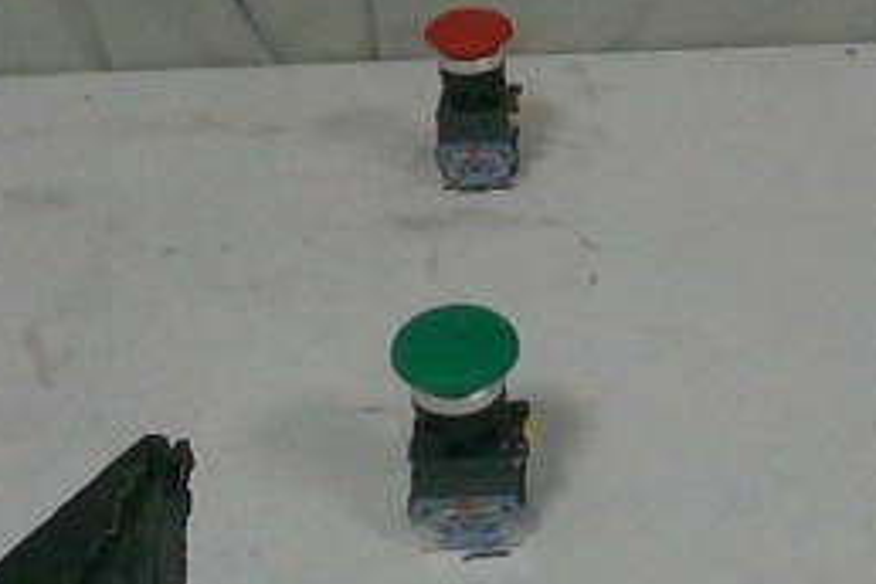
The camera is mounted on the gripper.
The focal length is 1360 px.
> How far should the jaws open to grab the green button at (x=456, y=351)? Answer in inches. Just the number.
1.5
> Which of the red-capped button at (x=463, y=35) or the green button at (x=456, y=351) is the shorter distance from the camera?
green button
